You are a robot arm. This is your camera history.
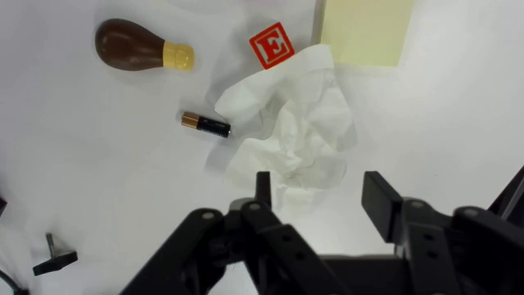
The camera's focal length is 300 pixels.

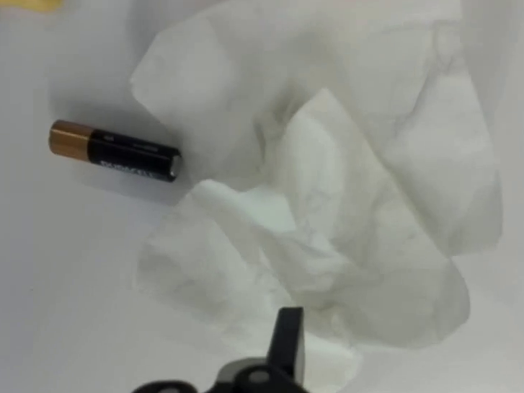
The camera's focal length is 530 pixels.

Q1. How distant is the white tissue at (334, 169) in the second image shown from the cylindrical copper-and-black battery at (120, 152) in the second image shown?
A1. 8.3 cm

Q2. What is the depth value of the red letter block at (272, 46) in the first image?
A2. 24.7 cm

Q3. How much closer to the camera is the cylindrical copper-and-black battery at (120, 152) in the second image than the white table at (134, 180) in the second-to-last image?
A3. 13.3 cm

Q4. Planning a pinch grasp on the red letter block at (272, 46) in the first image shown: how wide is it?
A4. 3.0 cm

